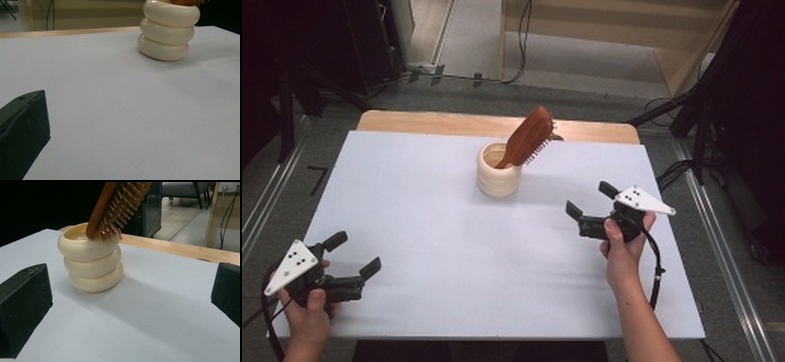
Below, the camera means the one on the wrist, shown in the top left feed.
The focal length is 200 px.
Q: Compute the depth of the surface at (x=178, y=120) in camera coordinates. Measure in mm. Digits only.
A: 231
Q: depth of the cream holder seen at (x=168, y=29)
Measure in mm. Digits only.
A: 340
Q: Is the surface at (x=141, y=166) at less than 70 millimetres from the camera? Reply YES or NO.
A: NO
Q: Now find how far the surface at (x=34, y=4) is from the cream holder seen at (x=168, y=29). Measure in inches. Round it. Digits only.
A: 54
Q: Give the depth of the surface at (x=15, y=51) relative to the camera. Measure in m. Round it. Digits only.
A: 0.34
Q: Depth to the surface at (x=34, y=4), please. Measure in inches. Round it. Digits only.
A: 55
